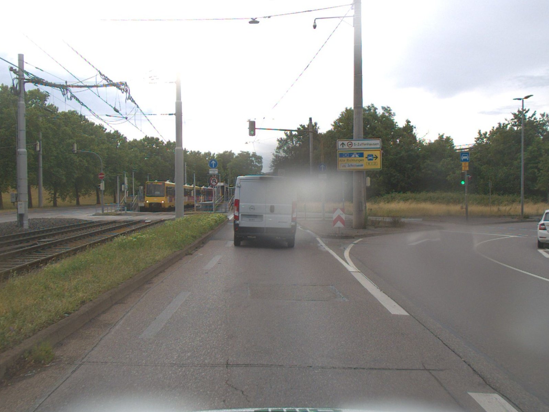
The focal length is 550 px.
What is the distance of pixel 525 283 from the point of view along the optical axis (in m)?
10.6

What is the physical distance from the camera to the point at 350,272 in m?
11.6

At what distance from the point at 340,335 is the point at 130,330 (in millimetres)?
2391

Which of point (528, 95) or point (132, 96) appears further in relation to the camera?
point (528, 95)

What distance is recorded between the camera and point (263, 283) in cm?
999

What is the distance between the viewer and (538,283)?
1056 cm

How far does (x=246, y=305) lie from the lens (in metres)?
7.84

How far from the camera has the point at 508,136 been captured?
219ft

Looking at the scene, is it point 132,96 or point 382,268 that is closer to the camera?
point 382,268

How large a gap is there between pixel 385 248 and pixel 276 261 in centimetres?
566

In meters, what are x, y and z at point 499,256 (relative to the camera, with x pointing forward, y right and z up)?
(16.06, 6.50, -1.39)

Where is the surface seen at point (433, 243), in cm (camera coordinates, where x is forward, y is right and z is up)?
(2037, 582, -133)

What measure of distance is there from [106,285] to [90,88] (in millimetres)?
18360

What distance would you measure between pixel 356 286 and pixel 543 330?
3.45 meters

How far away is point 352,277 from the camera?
1070 cm

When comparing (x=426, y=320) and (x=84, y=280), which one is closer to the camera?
(x=426, y=320)

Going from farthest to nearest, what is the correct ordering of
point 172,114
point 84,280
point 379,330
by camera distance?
point 172,114
point 84,280
point 379,330

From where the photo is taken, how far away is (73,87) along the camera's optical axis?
2971 centimetres

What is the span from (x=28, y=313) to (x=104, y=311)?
3.87 feet

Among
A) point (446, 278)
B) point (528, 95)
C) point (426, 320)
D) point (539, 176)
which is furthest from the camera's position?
point (539, 176)

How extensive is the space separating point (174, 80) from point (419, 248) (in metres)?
17.5

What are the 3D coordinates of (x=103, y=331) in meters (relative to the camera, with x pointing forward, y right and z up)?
(6.26, -1.94, -1.35)

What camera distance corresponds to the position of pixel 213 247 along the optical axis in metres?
17.0
